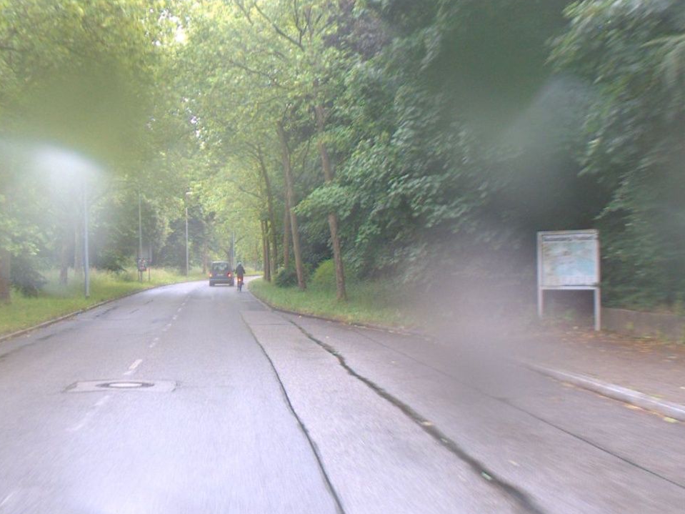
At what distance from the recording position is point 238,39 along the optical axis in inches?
1386

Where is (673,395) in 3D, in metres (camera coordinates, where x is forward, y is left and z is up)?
(12.90, -3.60, -1.44)

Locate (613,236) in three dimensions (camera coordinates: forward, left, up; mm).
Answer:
(22702, -5210, 363)

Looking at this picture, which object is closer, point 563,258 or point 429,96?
point 563,258

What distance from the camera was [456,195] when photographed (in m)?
26.4

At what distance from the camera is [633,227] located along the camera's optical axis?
20946 millimetres

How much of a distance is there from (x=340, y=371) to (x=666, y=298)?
6889mm

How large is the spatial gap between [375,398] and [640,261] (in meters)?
9.30

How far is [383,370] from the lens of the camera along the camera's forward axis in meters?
17.8

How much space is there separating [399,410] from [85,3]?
1424 cm

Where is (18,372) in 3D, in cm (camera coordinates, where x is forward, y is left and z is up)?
(1727, 494, -168)

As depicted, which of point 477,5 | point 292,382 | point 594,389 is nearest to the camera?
point 594,389

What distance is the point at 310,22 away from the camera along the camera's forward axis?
38395 millimetres

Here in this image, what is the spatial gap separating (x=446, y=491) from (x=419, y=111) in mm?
18219

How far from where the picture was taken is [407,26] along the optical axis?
2857cm

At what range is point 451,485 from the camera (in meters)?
8.54

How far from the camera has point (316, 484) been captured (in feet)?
27.3

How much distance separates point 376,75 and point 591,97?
811 centimetres

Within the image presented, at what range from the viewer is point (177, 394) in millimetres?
14184

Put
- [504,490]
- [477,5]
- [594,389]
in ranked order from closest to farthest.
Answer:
[504,490], [594,389], [477,5]

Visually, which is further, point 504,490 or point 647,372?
point 647,372

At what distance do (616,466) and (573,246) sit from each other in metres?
14.8
